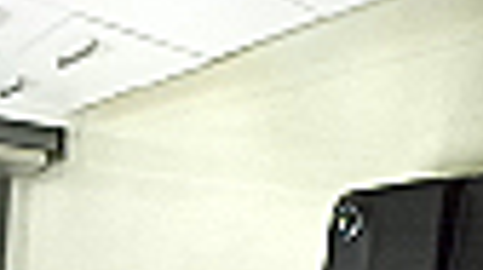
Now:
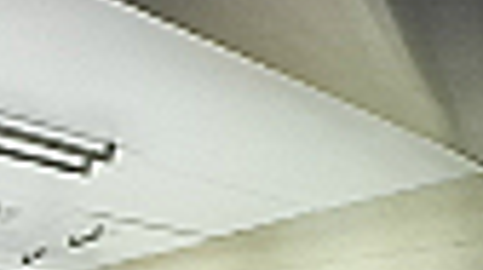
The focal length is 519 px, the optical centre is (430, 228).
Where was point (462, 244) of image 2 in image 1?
[474, 39]
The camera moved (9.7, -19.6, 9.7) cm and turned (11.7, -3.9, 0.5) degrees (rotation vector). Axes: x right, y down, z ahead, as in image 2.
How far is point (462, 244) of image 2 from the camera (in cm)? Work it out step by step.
Same point in image 1: (474, 39)
Lens distortion: small
With the camera's turn undone = (474, 39) rotated by (-11.7, 3.9, -0.5) degrees = (506, 151)
Shift in y = 151 − 244 = -93 px
Pixels from centre = 151 − 228 = -77 px
Depth = (focal length × move down − pixels from centre × move ahead) ÷ shift = (519 × (-19.6) − (-77) × 9.7) ÷ (-93) = (-10172.4 − (-746.9)) ÷ (-93) = -9425.5 ÷ (-93) = 101.3 cm
